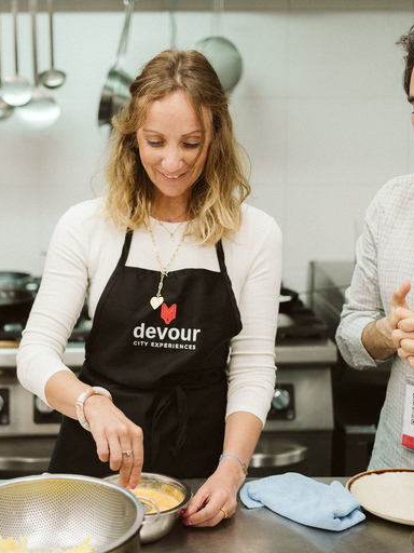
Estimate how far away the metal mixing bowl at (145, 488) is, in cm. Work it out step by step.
Edge pixels: (115, 474), (153, 542)
True size: about 12.7 cm
Size in the image = sqrt((153 - 115)^2 + (542 - 474)^2) = 78 px
Focal length: about 710 px
Distance from the camera = focal length * true size / size in the image = 710 * 12.7 / 78 = 115.6 cm
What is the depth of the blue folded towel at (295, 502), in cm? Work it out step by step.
Edge pixels: (239, 491), (365, 516)
True size: about 22.4 cm
Size in the image = sqrt((365 - 239)^2 + (516 - 491)^2) = 128 px
Distance from the camera = focal length * true size / size in the image = 710 * 22.4 / 128 = 124.2 cm
